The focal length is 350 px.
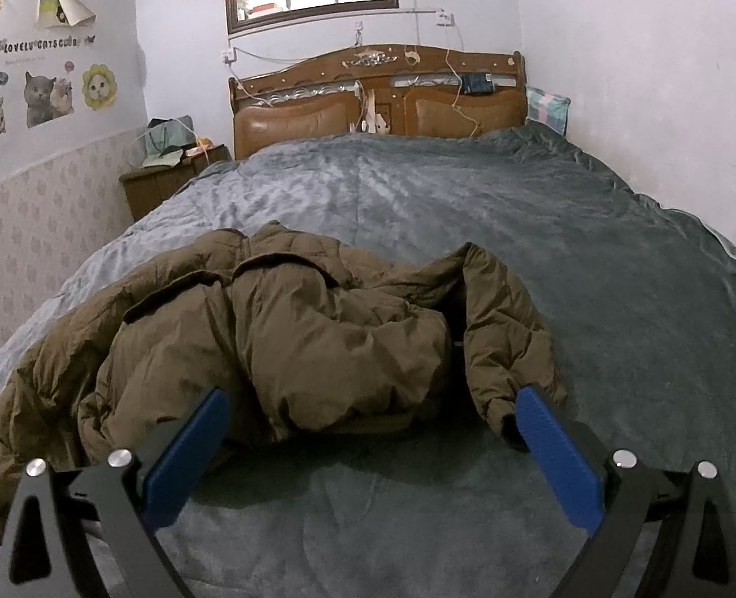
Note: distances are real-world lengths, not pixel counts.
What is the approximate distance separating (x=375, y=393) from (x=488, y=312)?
0.143 metres

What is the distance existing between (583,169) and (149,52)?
283.7 cm

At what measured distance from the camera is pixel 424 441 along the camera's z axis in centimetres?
30.7

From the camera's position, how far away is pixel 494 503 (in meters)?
0.244

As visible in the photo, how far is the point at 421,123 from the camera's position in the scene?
1.832m

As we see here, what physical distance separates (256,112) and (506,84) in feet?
5.149

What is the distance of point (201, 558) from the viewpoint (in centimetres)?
20.6

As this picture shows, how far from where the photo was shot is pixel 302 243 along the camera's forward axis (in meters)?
0.561

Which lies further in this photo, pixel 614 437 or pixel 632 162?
pixel 632 162

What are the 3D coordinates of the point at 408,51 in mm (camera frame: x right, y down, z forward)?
(237, -1498, 1747)

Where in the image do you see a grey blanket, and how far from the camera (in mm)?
[425,193], 1024 mm

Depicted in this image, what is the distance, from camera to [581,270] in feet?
1.940

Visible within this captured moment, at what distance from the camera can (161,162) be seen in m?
1.852

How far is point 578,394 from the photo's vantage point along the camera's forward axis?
350 mm

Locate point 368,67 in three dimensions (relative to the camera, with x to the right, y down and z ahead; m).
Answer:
(-0.003, -1.399, 1.809)

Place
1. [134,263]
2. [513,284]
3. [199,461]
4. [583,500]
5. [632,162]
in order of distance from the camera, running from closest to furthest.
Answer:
[583,500] < [199,461] < [513,284] < [134,263] < [632,162]

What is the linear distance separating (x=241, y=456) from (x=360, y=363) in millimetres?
167

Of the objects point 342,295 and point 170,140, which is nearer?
point 342,295
